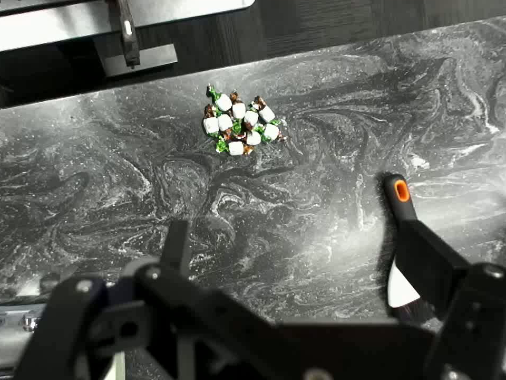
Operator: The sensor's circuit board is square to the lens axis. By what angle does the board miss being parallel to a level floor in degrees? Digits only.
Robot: 21
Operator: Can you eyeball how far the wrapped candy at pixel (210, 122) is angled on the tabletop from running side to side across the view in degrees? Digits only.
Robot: 86
